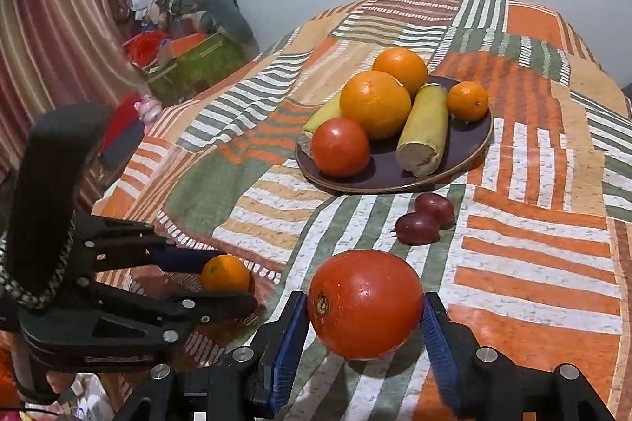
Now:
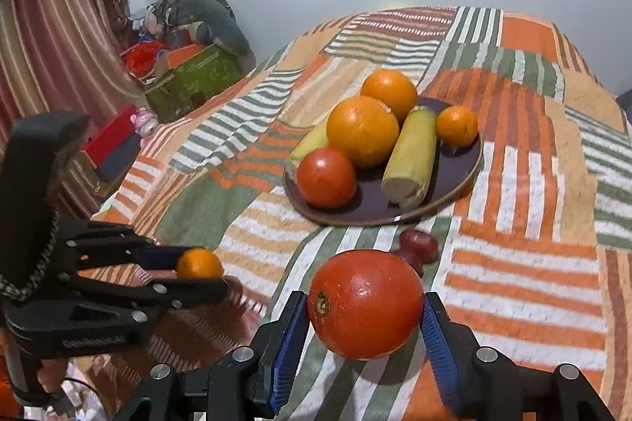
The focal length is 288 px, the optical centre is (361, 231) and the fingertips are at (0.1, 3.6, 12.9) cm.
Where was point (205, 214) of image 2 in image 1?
[214, 189]
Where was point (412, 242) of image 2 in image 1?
[429, 205]
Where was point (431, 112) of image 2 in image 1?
[442, 87]
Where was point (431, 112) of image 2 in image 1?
[442, 88]
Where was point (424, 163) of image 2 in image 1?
[438, 132]
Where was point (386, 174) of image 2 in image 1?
[401, 142]
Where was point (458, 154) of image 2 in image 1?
[470, 128]
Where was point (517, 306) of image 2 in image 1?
[534, 270]
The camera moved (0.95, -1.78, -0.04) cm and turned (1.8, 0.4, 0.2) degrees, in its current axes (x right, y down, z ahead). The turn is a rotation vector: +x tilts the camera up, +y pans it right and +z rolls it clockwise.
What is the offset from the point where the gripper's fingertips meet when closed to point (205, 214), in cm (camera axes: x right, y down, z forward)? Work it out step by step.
Same point in image 1: (214, 189)
Lens distortion: too large to triangulate
Estimated depth: about 28.0 cm
Right of the camera: about -17.1 cm
Down from the camera: about -1.8 cm
Offset = (right, down, depth) - fingertips = (-17.1, -1.8, 28.0) - (0.1, 3.6, 12.9) = (-17.2, -5.4, 15.1) cm
Between the fingers? no
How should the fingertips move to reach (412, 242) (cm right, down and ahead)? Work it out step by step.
Same point in image 1: (429, 205)
Lens distortion: small
With the camera's turn undone = (429, 205) rotated by (-1.8, -0.4, -0.2) degrees = (427, 214)
Disparity in y = 214 - 242 = -28 px
Pixels from centre = 214 - 231 = -17 px
Depth = (focal length * move down - pixels from centre * move ahead) / disparity = (288 * (-1.78) - (-17) * (-0.04)) / (-28) = (-512.64 - 0.68) / (-28) = -513.32 / (-28) = 18.3 cm
Right of the camera = (x - centre x) * depth / focal length = (412 - 361) * 18.3 / 288 = 3.2 cm
Down from the camera = (y - centre y) * depth / focal length = (242 - 231) * 18.3 / 288 = 0.7 cm
Offset = (right, down, depth) - fingertips = (3.2, 0.7, 18.3) - (0.1, 3.6, 12.9) = (3.1, -2.9, 5.4) cm
Between the fingers? no
